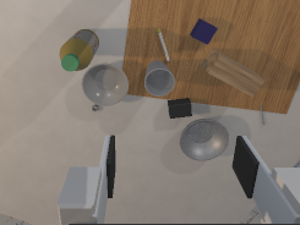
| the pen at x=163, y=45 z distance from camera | 55.8 cm |
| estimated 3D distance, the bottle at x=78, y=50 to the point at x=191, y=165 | 47.8 cm |
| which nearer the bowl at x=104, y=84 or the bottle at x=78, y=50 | the bottle |
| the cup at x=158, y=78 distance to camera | 59.5 cm |
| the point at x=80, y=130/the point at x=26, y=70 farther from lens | the point at x=80, y=130 |
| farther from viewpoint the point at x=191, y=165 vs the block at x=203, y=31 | the point at x=191, y=165 |
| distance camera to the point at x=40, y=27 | 52.7 cm |
